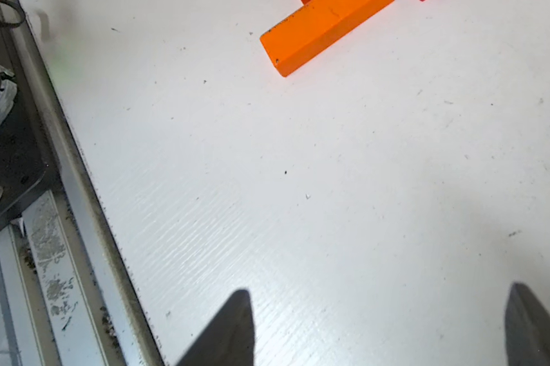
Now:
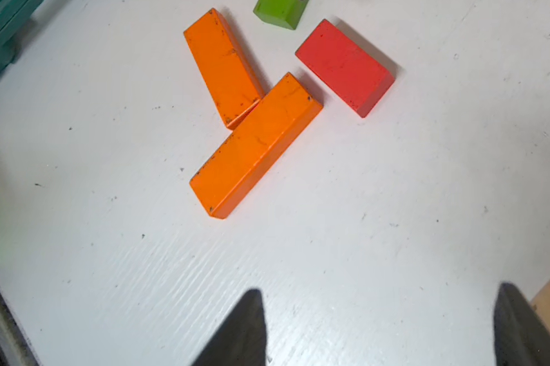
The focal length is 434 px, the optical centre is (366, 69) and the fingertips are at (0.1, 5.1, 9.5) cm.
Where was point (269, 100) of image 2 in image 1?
out of view
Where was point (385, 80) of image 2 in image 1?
out of view
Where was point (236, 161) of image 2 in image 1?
[307, 24]
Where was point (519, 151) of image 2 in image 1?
out of view
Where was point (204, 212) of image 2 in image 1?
[269, 64]
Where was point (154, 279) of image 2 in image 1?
[210, 117]
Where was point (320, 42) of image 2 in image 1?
out of view
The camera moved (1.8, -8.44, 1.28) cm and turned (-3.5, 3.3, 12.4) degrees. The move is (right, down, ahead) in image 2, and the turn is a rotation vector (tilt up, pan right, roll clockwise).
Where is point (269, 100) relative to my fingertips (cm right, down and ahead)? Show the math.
In image 1: out of view, so can't triangulate
Depth by eye ≈ 27.0 cm
Right of the camera = (x - centre x) × depth / focal length = (269 - 366) × 27.0 / 434 = -6.0 cm
Down from the camera = (y - centre y) × depth / focal length = (100 - 69) × 27.0 / 434 = 1.9 cm
Offset = (right, down, depth) - fingertips = (-6.0, 1.9, 27.0) - (0.1, 5.1, 9.5) = (-6.1, -3.2, 17.5) cm
Between the fingers? no
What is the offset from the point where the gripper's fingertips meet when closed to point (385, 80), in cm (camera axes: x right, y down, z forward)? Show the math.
In image 1: out of view, so can't triangulate
Depth by eye ≈ 25.6 cm
Right of the camera = (x - centre x) × depth / focal length = (385 - 366) × 25.6 / 434 = 1.1 cm
Down from the camera = (y - centre y) × depth / focal length = (80 - 69) × 25.6 / 434 = 0.6 cm
Offset = (right, down, depth) - fingertips = (1.1, 0.6, 25.6) - (0.1, 5.1, 9.5) = (1.0, -4.5, 16.1) cm
Between the fingers? no
